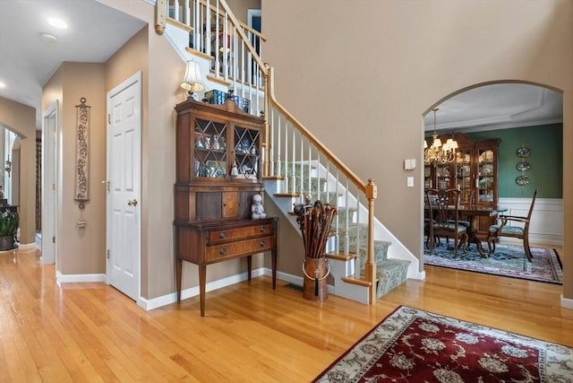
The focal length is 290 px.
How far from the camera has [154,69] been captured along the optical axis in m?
2.72

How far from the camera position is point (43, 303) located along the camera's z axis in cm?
283

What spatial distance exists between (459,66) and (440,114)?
10.7ft

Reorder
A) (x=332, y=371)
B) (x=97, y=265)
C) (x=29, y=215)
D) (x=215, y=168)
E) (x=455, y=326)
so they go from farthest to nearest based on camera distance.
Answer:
(x=29, y=215) > (x=97, y=265) > (x=215, y=168) > (x=455, y=326) > (x=332, y=371)

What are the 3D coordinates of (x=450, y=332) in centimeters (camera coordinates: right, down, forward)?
(130, 111, 230)

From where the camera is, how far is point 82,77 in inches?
138

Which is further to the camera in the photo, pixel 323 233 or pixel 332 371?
pixel 323 233

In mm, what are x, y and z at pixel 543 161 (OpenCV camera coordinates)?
(5563, -638, 6305)

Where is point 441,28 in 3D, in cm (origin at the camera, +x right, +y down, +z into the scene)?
(189, -199, 356)

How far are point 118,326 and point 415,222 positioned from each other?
3.37 m

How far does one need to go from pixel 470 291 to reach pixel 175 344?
308 centimetres

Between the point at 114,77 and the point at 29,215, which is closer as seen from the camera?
the point at 114,77

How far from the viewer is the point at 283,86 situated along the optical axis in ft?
16.7

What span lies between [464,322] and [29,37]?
4.83 m

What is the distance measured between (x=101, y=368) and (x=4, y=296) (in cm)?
210

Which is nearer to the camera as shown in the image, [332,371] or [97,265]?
[332,371]

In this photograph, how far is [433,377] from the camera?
175cm

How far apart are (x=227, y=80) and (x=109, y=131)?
4.89ft

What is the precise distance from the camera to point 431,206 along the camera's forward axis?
199 inches

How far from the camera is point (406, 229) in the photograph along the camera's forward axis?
149 inches

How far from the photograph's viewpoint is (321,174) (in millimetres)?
4316

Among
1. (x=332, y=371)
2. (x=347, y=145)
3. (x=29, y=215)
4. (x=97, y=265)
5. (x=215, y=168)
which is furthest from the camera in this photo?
(x=29, y=215)

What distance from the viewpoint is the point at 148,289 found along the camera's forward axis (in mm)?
2689
